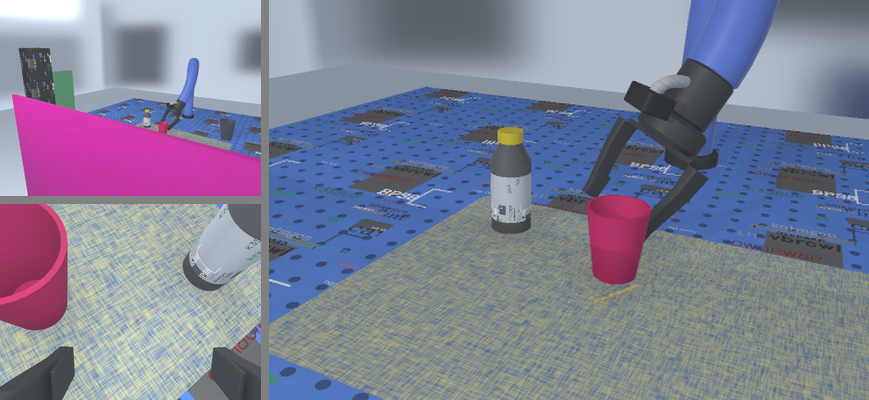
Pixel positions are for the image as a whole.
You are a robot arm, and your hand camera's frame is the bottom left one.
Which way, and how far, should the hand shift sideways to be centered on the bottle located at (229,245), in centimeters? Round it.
Maybe 6 cm to the right.
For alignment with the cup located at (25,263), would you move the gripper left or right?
Left, as far as I can tell.
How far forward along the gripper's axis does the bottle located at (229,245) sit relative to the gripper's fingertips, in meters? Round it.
Looks like 0.02 m.
